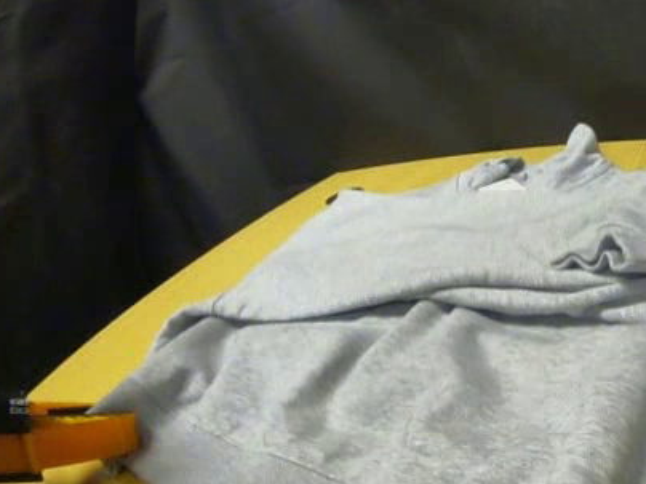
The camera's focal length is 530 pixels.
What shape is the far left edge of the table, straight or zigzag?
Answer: It runs in a mostly straight slanting line up to a corner.
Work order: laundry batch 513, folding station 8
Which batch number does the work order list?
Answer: The work order lists laundry batch 513.
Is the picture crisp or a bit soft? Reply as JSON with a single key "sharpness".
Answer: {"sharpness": "a bit soft"}
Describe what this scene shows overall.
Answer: A light grey piece of clothing lies folded and rumpled on a yellow tabletop. An orange gripper finger reaches in at the lower left, by the edge of the fabric. Dark, creased material hangs behind the table.
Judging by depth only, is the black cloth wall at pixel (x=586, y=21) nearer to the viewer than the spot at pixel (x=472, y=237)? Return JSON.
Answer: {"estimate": false}
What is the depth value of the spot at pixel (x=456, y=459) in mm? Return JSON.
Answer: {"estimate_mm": 197}
